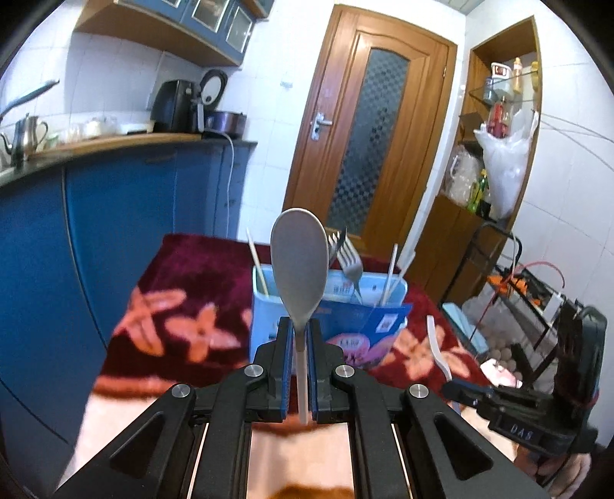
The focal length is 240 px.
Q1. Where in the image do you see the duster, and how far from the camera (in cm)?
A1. I can't find the duster in this picture.

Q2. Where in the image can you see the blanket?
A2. (x=173, y=319)

